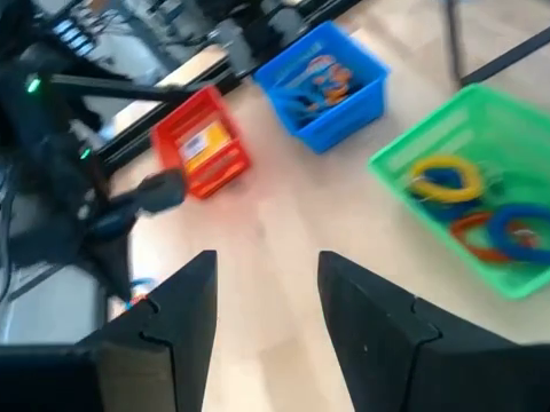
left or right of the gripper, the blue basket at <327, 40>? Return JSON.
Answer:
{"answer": "right"}
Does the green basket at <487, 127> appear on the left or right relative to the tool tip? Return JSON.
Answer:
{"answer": "right"}
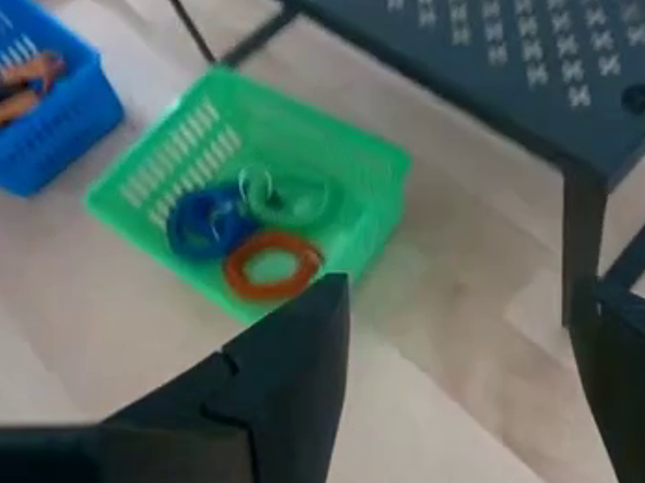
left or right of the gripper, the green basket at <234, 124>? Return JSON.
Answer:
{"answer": "left"}
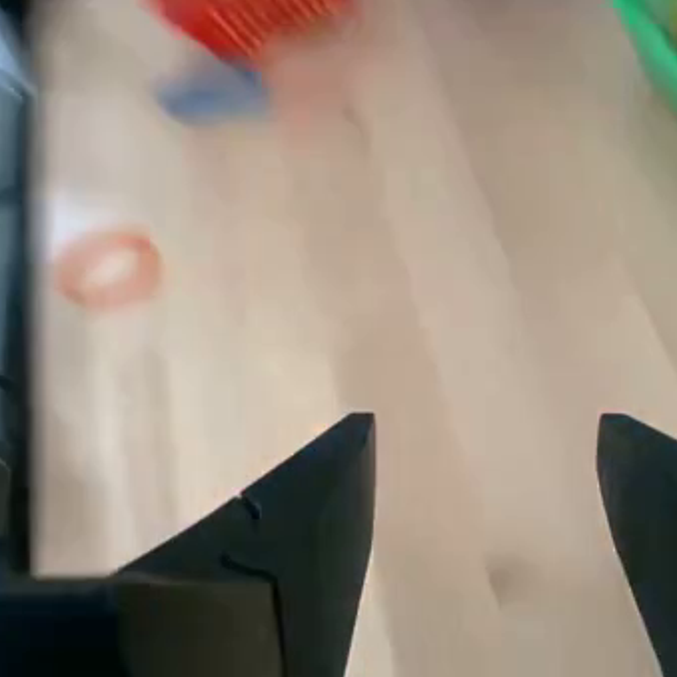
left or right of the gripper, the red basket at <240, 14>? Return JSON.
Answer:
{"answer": "left"}
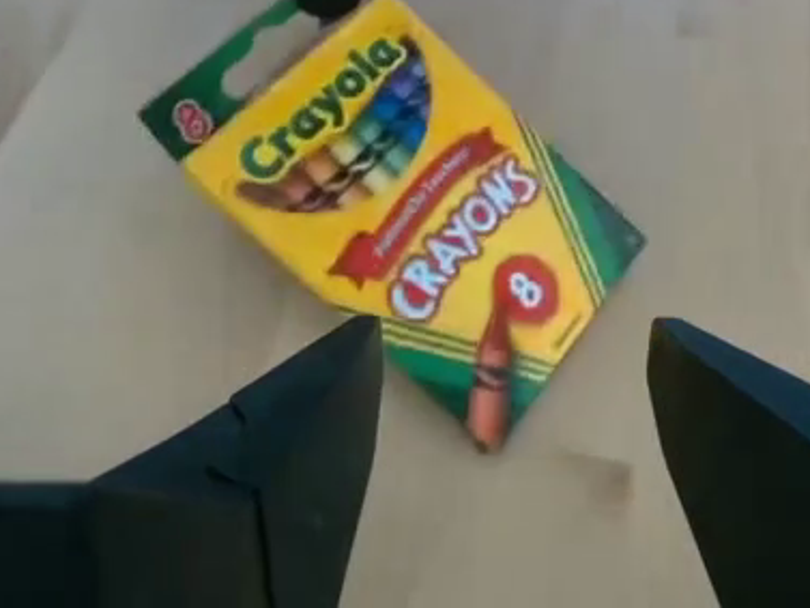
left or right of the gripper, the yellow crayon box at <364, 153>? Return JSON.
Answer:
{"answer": "left"}
